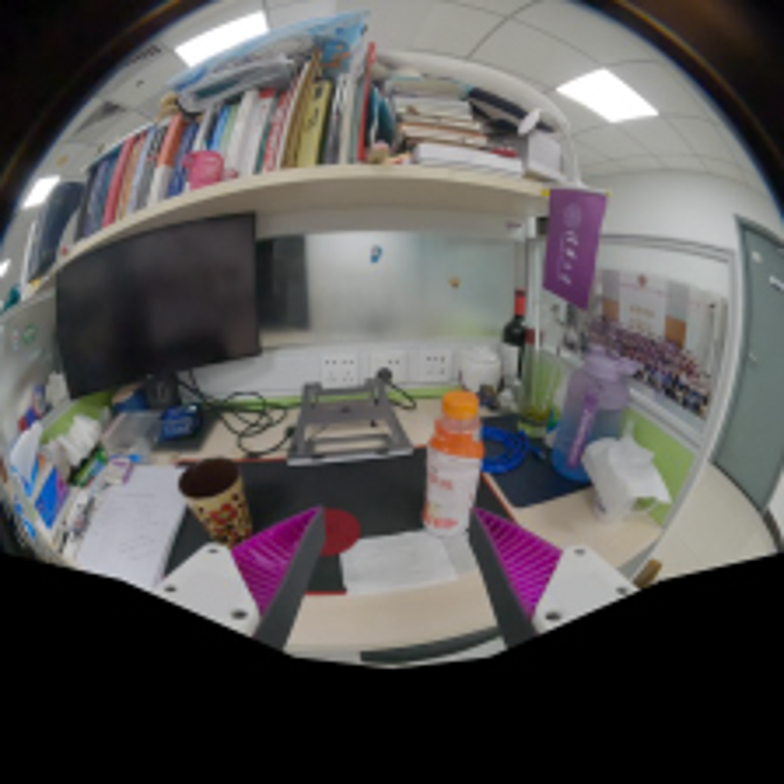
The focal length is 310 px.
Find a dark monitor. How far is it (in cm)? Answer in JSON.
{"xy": [176, 299], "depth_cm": 49.1}
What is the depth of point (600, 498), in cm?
35.2
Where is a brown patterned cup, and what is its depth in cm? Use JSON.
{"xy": [197, 484], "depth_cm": 33.3}
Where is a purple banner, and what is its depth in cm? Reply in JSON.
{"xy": [575, 215], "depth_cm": 36.0}
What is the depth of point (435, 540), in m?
0.36
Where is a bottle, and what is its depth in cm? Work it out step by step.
Location: (456, 449)
Edge pixels: (427, 462), (480, 465)
Span in pixels = √((480 - 427)² + (465 - 462)²) = 53 px
Real span ≈ 5.7 cm
Depth = focal length × real span / span in pixels = 310 × 5.7 / 53 = 33.3 cm
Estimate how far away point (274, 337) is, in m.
0.68
